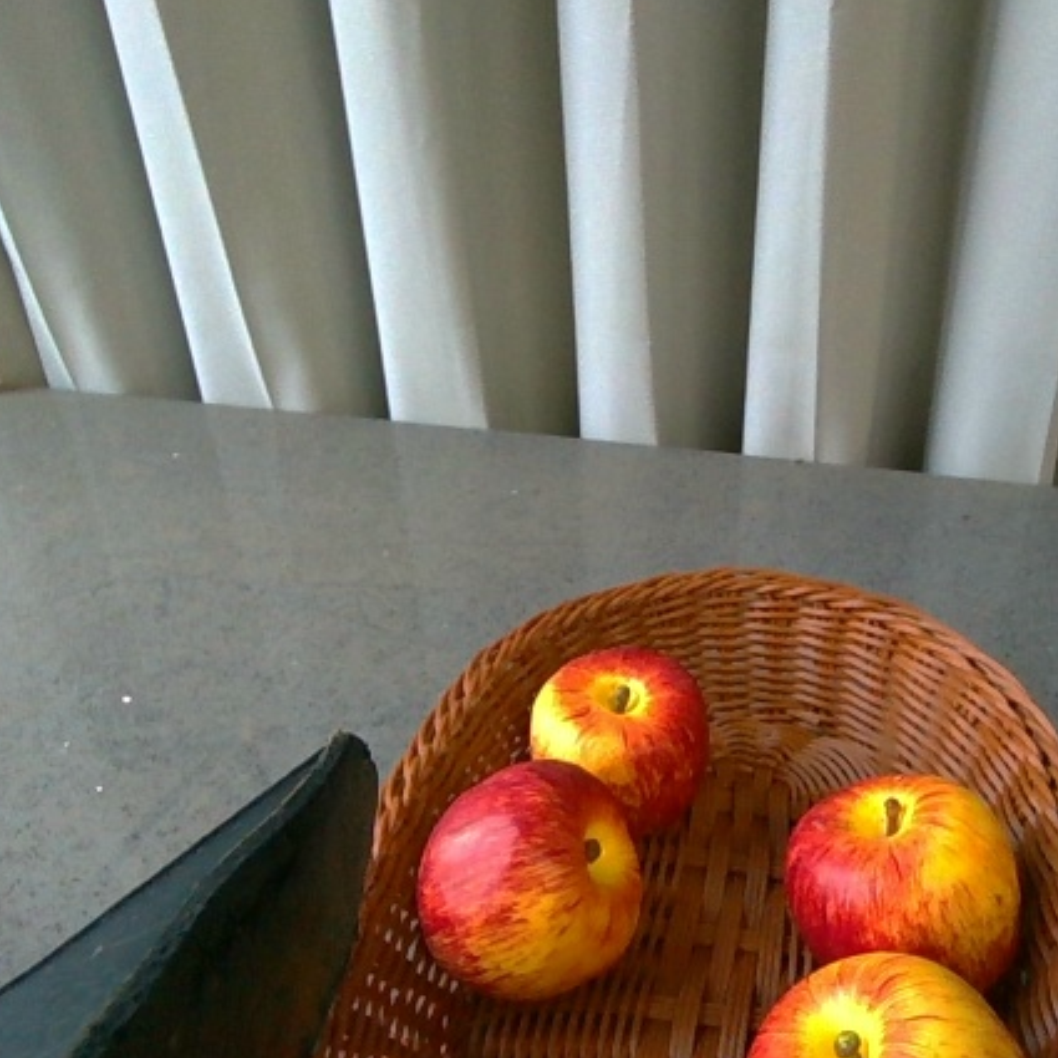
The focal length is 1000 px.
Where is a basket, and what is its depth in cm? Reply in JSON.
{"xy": [832, 683], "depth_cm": 44.4}
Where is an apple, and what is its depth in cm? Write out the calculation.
Location: (526, 902)
Edge pixels: (418, 920), (634, 844)
Span in the image = sqrt((634 - 418)^2 + (920 - 844)^2) = 229 px
Actual span: about 7.2 cm
Distance = focal length * actual span / span in the image = 1000 * 7.2 / 229 = 31.4 cm
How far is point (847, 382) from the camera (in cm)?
66.8
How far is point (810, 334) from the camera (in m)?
0.65
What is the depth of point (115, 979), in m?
0.07
